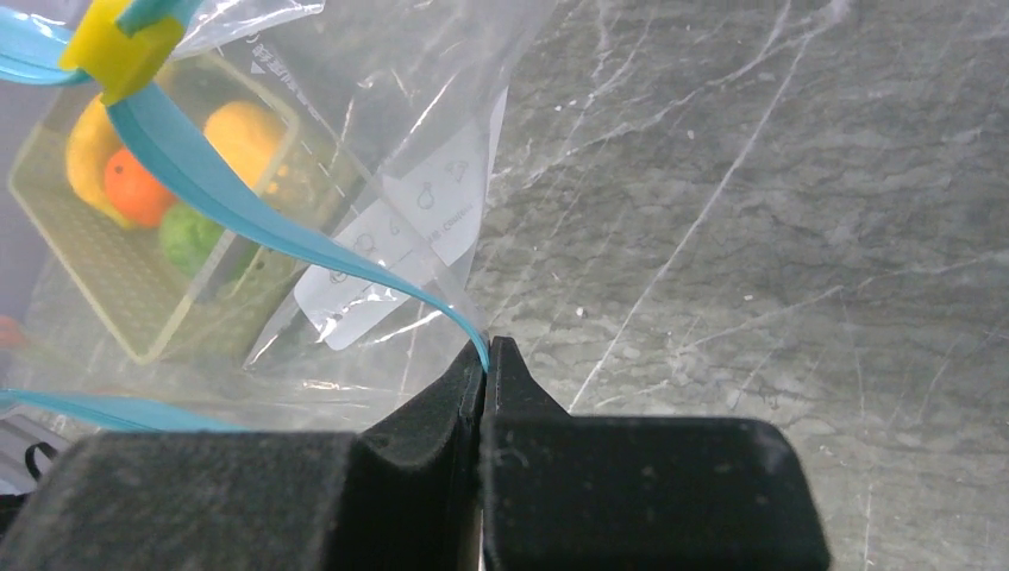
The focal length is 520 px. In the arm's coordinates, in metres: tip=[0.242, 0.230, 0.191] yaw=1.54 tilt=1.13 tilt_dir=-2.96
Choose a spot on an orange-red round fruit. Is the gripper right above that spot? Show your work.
Orange-red round fruit: pixel (142, 199)
Going straight down, the gripper lands at: (627, 373)
Offset right in the image ~ -0.383 m
Offset up in the image ~ 0.146 m
Image right, in the arm's axes = (cos(yaw), sin(yaw)) = (cos(1.54), sin(1.54)) = (0.031, 1.000)
Image up, in the arm's axes = (-sin(yaw), cos(yaw)) = (-1.000, 0.031)
Move = offset right * image right + offset up * image up = -0.383 * (0.031, 1.000) + 0.146 * (-1.000, 0.031) = (-0.158, -0.378) m
New position = tip + move = (0.242, 0.230) + (-0.158, -0.378) = (0.084, -0.148) m
Length of the move = sqrt((-0.158)**2 + (-0.378)**2) = 0.410 m
Lined up (within 0.02 m)? 0.410 >= 0.02, so no
